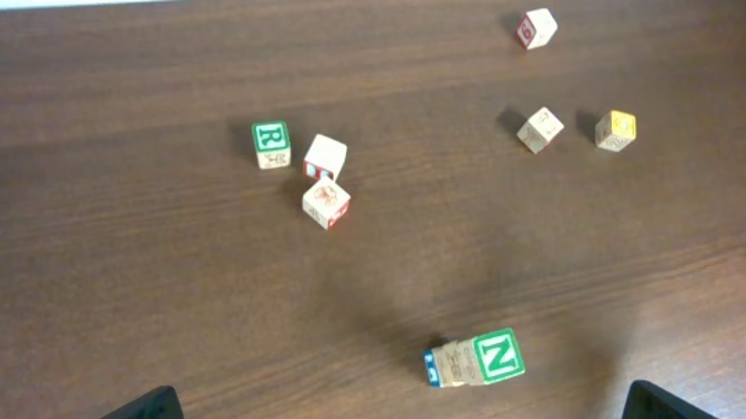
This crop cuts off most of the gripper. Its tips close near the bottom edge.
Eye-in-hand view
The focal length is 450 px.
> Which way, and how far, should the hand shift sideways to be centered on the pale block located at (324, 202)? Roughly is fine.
Left 3 inches.
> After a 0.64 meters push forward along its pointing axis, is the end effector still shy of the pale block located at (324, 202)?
No.
